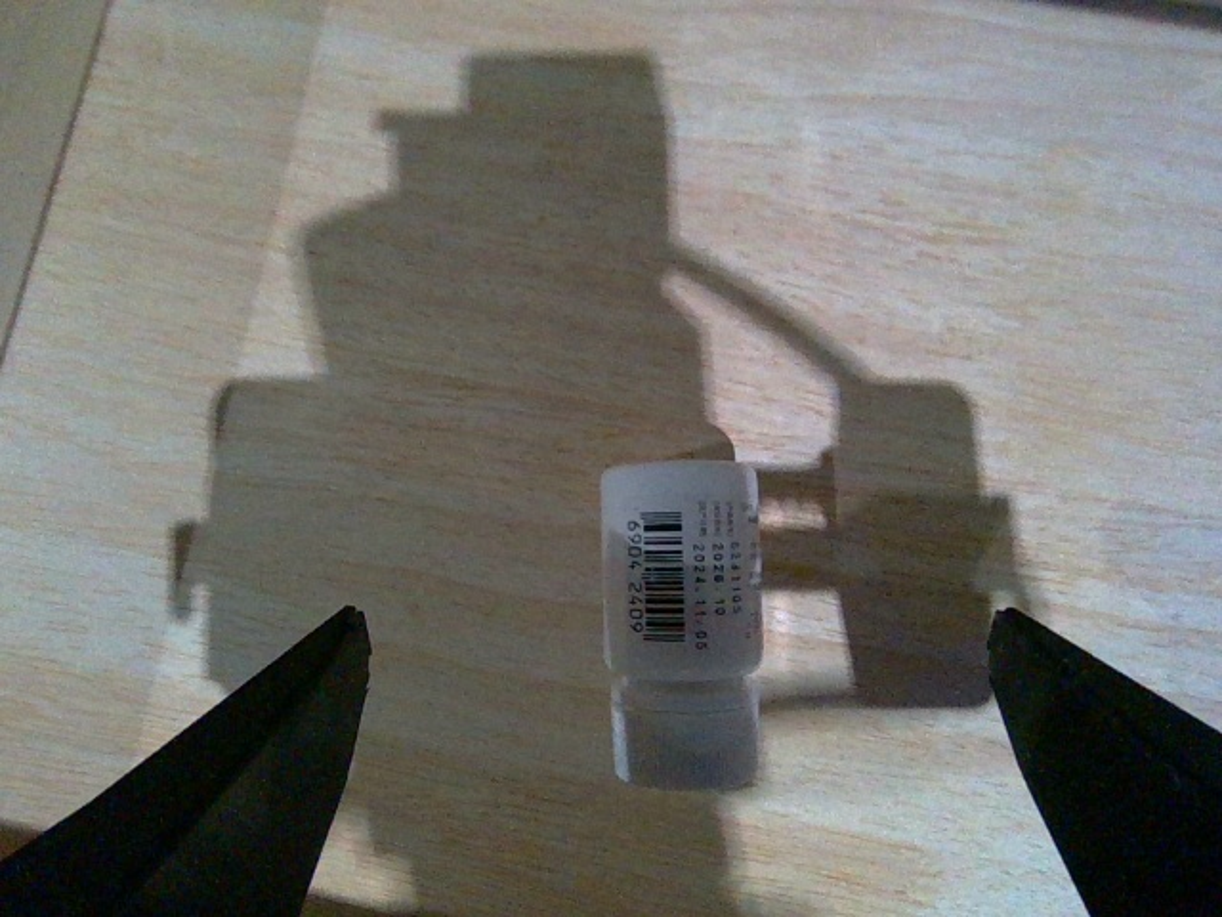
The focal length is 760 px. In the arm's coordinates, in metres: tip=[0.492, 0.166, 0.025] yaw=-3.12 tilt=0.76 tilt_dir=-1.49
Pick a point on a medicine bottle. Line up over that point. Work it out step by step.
Medicine bottle: at (684, 623)
Spot straight below the gripper: (665, 641)
Error right in the picture ≈ 0.003 m
Error up in the picture ≈ 0.003 m
Picture right, in the arm's axes = (cos(yaw), sin(yaw)) = (cos(-3.12), sin(-3.12)) = (-1.000, -0.022)
Picture up, in the arm's axes = (-sin(yaw), cos(yaw)) = (0.022, -1.000)
Move = error right × picture right + error up × picture up = 0.003 × (-1.000, -0.022) + 0.003 × (0.022, -1.000) = (-0.003, -0.003) m
Target = tip + move = (0.492, 0.166) + (-0.003, -0.003) = (0.489, 0.163) m
Length of the move = √((-0.003)² + (-0.003)²) = 0.004 m
Lined up to begin with (within 0.02 m)? 0.004 < 0.02, so yes
